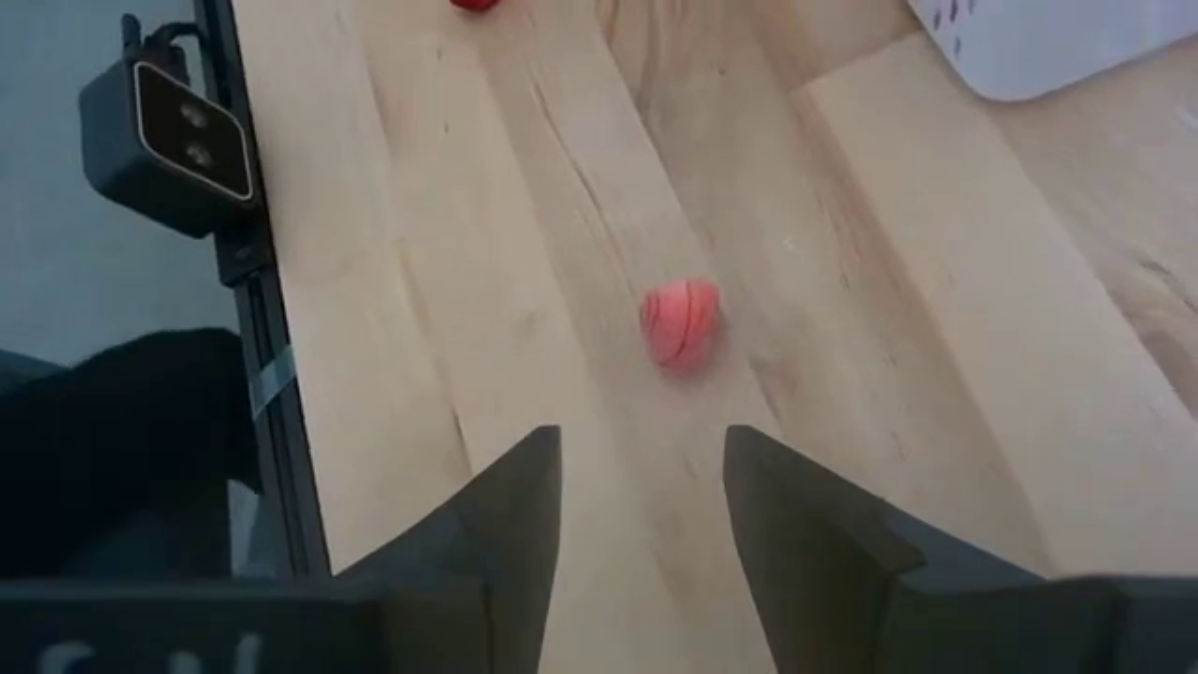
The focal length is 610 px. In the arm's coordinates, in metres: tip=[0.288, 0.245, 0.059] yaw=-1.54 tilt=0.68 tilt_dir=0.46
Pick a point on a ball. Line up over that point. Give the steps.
Ball: at (680, 307)
Where the gripper would land: (709, 462)
Gap right in the image ≈ -0.005 m
Gap up in the image ≈ 0.043 m
Image right, in the arm's axes = (cos(yaw), sin(yaw)) = (cos(-1.54), sin(-1.54)) = (0.031, -1.000)
Image up, in the arm's axes = (-sin(yaw), cos(yaw)) = (1.000, 0.031)
Move = gap right × image right + gap up × image up = -0.005 × (0.031, -1.000) + 0.043 × (1.000, 0.031) = (0.043, 0.006) m
New position = tip + move = (0.288, 0.245) + (0.043, 0.006) = (0.331, 0.251) m
Distance to move = √(0.043² + 0.006²) = 0.043 m
Lined up to begin with (within 0.02 m)? 0.043 ≥ 0.02, so no
